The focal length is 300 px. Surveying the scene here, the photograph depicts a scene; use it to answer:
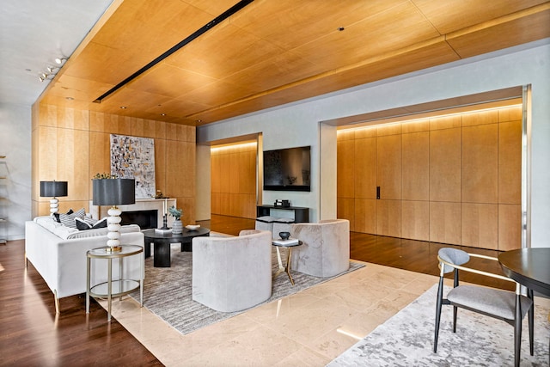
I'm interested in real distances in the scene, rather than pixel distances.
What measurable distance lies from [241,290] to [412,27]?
3.45 meters

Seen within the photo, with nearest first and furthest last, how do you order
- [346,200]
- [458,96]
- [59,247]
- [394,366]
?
[394,366], [59,247], [458,96], [346,200]

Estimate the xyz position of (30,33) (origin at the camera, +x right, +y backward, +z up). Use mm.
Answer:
(-3196, -3979, 1955)

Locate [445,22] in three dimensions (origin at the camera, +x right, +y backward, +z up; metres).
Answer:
(1.84, -3.29, 1.74)

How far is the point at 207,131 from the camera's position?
973cm

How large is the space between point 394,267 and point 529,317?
242cm

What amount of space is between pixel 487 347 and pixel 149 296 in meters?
3.40

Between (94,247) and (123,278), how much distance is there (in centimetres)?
48

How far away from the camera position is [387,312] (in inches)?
127

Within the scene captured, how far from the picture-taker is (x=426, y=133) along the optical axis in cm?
694

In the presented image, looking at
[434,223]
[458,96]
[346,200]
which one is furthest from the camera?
[346,200]

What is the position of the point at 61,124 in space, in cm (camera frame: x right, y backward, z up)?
(-500, -712, 139)

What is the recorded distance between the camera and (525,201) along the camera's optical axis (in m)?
3.97

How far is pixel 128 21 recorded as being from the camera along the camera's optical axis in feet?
10.8

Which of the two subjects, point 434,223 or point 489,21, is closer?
point 489,21

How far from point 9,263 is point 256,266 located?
4.65m

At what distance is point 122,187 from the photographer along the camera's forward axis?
10.5ft

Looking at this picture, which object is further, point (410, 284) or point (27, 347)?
point (410, 284)

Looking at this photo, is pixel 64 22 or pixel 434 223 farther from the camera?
pixel 434 223

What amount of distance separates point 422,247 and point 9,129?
9.97m

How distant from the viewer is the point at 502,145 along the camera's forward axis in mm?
5949

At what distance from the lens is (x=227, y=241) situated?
3.17 m

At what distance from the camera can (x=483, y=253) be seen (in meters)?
5.79
